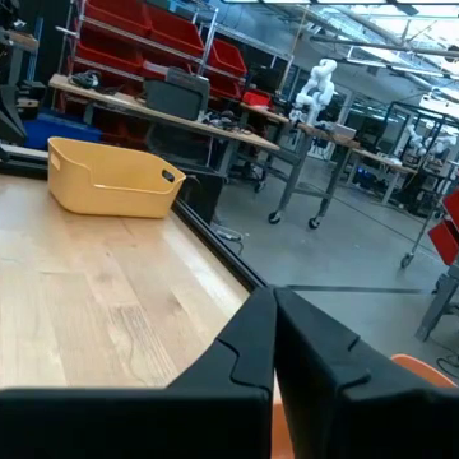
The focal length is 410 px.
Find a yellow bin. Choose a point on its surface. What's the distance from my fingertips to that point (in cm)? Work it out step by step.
Where the fingertips would meet: at (270, 303), depth ≈ 10.9 cm
Yellow bin: at (133, 176), depth ≈ 75.6 cm
Forward = object depth - fingertip depth = 75.6 - 10.9 = 64.7 cm
Right of the fingertips ≈ -18.9 cm
Down from the fingertips ≈ -12.2 cm
Total distance = √(forward² + right² + down²) = √(64.7² + (-18.9)² + (-12.2)²) = 68.5 cm
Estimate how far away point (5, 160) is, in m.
0.660
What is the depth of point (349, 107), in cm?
544.3
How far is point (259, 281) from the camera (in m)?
0.544
